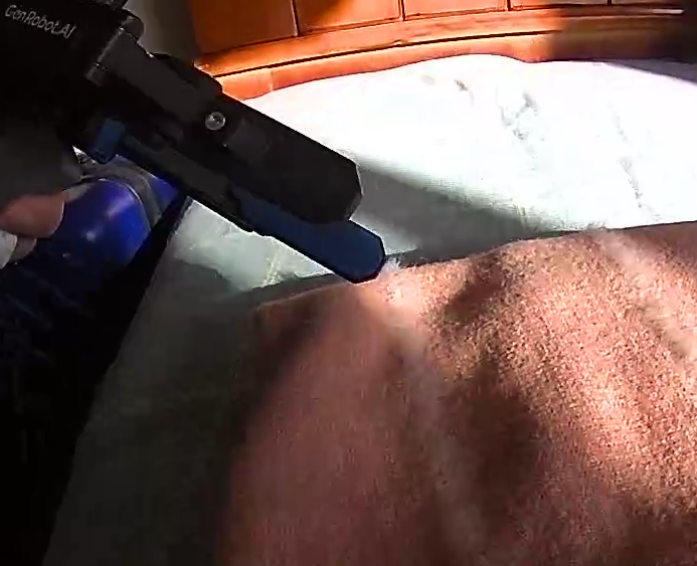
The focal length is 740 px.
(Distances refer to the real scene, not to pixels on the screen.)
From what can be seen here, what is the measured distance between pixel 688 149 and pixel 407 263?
28.3 cm

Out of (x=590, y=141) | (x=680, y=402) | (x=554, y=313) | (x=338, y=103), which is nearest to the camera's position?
(x=680, y=402)

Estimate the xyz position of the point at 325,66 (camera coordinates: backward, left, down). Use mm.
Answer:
(-855, 29, -255)

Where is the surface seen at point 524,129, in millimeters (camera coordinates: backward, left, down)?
(-616, -146, -134)

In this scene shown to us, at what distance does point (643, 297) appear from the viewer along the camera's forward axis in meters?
0.250

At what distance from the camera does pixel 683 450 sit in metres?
0.182

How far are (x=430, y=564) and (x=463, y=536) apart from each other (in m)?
0.011

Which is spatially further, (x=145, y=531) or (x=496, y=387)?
(x=145, y=531)

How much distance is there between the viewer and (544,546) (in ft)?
0.537

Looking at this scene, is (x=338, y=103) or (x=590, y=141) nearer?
(x=590, y=141)

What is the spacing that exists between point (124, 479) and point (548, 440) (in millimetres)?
193

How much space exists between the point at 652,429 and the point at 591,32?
2.542 ft

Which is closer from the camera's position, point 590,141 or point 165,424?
point 165,424

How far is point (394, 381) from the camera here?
241 mm

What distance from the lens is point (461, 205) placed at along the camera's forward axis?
49.6 centimetres

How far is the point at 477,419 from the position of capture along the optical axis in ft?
0.698

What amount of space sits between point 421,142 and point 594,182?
160 millimetres

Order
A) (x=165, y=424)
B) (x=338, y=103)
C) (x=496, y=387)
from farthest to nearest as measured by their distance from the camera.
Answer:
(x=338, y=103)
(x=165, y=424)
(x=496, y=387)

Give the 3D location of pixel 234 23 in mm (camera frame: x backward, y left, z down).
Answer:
(-841, 134, -309)

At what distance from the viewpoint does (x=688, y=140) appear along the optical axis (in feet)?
1.882

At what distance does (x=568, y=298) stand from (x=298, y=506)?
121 millimetres

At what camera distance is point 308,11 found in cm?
84.2

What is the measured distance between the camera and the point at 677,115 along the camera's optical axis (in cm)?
62.9
